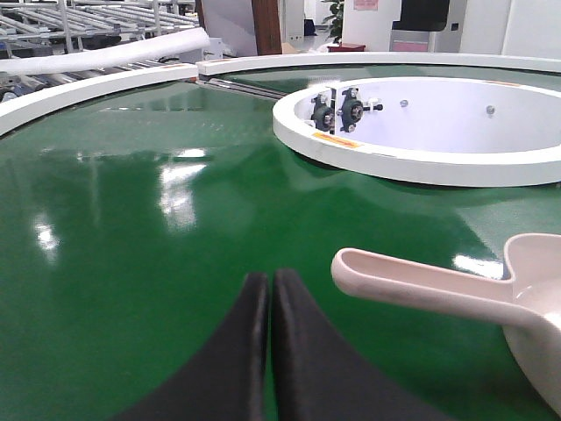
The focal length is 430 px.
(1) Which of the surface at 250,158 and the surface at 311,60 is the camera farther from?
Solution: The surface at 311,60
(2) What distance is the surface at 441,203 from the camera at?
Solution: 52.5 centimetres
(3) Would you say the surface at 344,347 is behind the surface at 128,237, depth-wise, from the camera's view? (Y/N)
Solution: N
